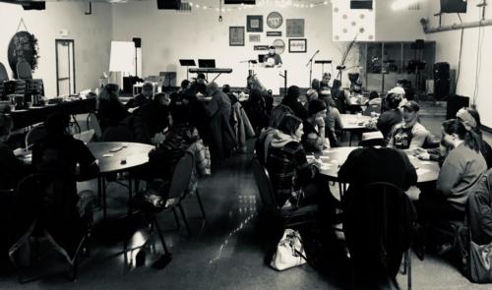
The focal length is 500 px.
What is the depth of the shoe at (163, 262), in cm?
383.0
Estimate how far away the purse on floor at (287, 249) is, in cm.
373.6
